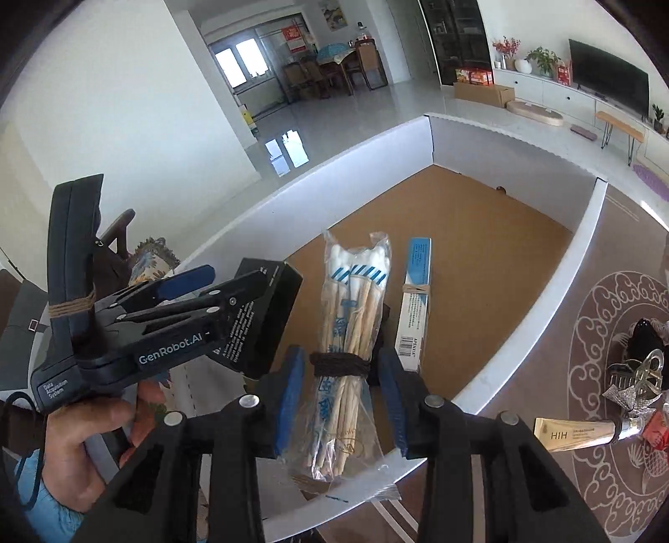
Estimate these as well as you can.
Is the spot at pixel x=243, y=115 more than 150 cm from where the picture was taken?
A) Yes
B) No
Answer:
A) Yes
